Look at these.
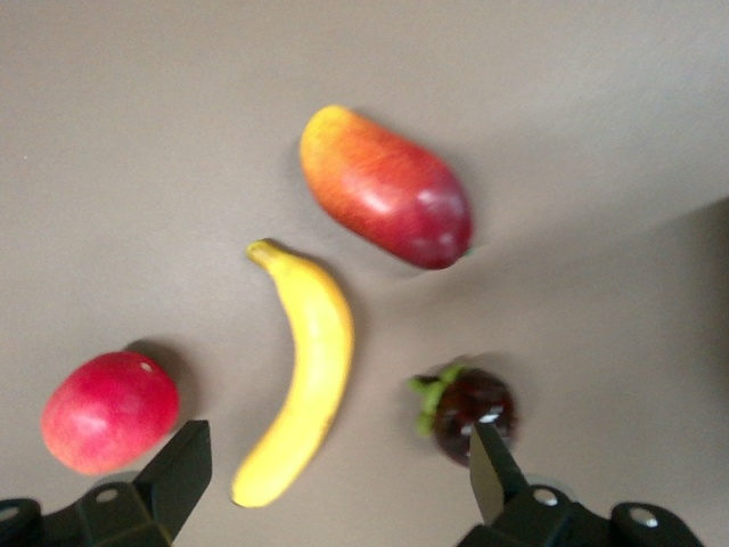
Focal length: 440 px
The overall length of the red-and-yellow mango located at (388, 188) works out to 11.7 cm.
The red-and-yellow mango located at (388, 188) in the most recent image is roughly 6.2 cm across.
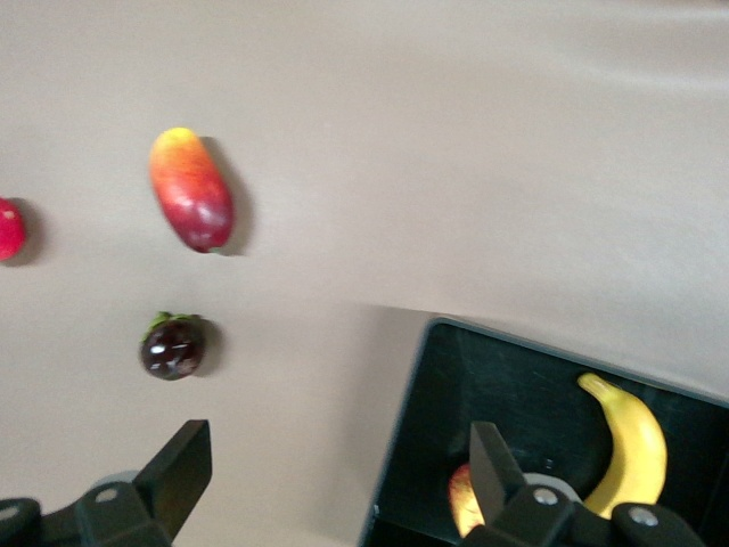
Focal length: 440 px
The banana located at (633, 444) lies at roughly 38.3 cm from the camera.
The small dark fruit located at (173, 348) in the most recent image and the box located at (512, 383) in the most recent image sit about 32.6 cm from each other.
